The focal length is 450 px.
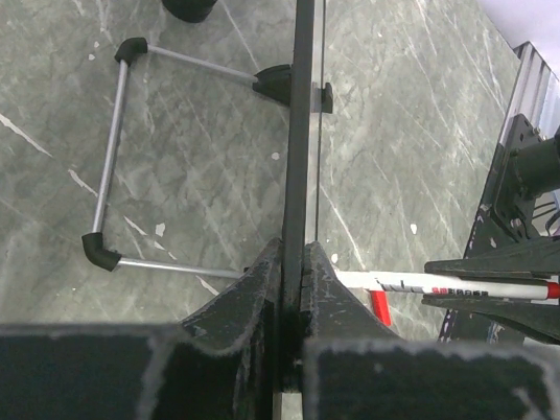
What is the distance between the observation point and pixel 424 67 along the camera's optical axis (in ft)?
1.667

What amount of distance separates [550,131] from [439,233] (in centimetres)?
36.1

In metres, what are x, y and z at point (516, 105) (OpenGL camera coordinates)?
(0.340, 0.151, -0.615)

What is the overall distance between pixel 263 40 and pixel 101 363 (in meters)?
0.381

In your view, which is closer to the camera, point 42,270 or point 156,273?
point 42,270

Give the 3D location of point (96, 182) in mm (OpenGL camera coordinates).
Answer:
(-109, 17, -279)

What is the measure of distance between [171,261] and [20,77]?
0.455 ft

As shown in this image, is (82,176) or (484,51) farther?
(484,51)

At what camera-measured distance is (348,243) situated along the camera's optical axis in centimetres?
37.5

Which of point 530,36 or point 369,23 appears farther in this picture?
point 530,36

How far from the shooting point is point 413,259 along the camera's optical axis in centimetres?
41.4

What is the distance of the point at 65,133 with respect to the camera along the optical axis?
276mm

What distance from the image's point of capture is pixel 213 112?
33.6 cm

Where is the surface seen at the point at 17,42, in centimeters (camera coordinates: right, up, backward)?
(-15.4, 9.9, -27.4)

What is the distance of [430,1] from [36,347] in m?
0.630

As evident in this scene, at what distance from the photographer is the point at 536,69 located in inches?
27.10

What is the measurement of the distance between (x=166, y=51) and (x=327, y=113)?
5.76 inches

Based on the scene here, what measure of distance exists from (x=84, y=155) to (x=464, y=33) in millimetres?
520

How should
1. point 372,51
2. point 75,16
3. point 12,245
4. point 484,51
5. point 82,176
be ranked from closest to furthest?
point 12,245 → point 82,176 → point 75,16 → point 372,51 → point 484,51

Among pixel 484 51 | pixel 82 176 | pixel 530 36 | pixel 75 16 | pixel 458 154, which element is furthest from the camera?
pixel 530 36

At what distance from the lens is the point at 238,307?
0.297 ft

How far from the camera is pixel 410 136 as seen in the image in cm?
45.9

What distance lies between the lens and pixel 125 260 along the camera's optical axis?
0.894 ft
